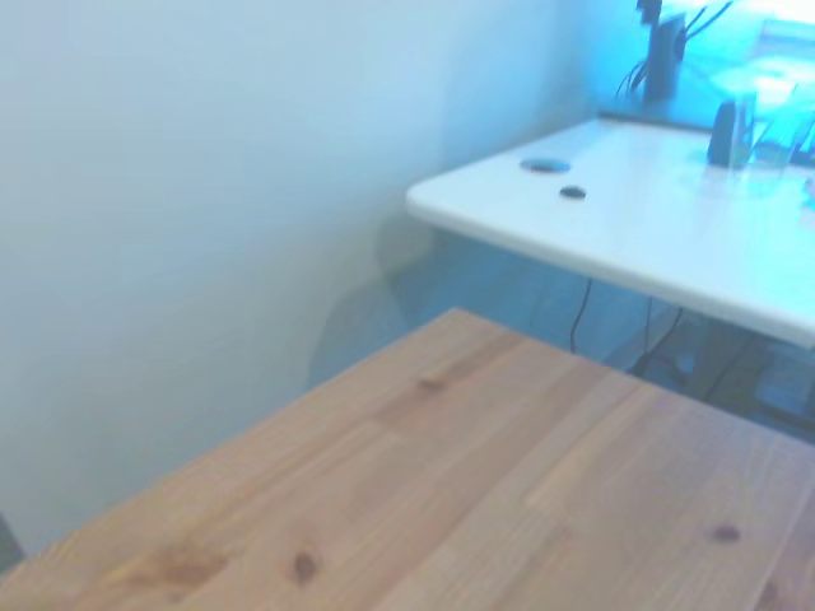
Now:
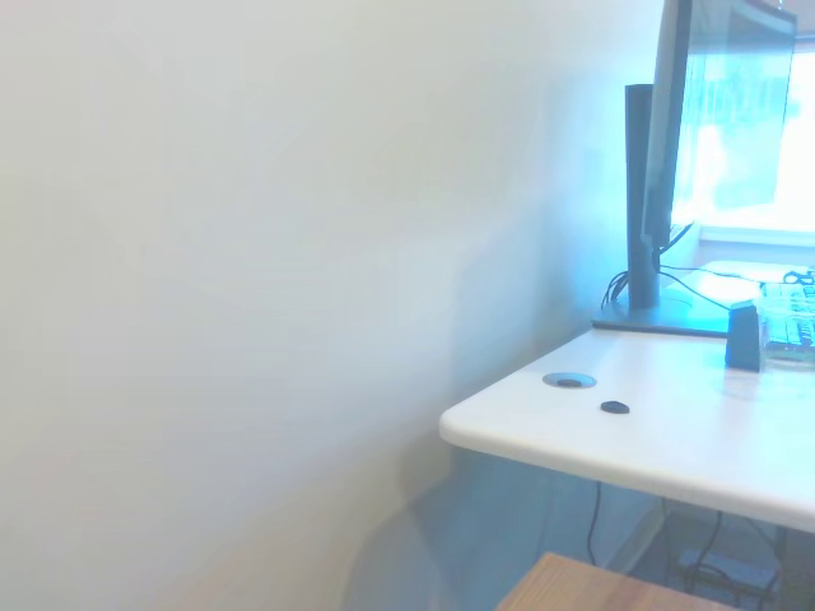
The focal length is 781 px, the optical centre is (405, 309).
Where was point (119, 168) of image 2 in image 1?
out of view
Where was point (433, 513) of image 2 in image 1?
[413, 283]
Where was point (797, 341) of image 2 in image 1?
[787, 143]
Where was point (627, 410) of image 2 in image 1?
[583, 196]
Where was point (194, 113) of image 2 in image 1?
out of view
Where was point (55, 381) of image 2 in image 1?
[21, 124]
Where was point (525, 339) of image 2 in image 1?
[526, 126]
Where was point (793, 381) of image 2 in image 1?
[766, 179]
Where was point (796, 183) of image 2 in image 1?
out of view
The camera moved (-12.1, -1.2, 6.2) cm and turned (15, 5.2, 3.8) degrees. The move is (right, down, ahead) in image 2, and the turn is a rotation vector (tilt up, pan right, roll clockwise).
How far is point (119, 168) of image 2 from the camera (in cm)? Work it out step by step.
Same point in image 1: out of view, so can't triangulate
Estimated depth ~ 57.2 cm
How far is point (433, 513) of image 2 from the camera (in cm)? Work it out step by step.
Same point in image 1: (413, 283)
Lens distortion: small
Corrected for the turn = (413, 283) rotated by (-15, -5.2, -3.8) degrees = (346, 493)
Shift in x = 346 - 433 = -87 px
Pixels from centre = 346 - 405 = -59 px
Depth = (focal length * move right - pixels from centre * move ahead) / shift = (781 * (-12.1) - (-59) * 6.2) / (-87) = (-9450.1 - (-365.8)) / (-87) = -9084.3 / (-87) = 104.4 cm
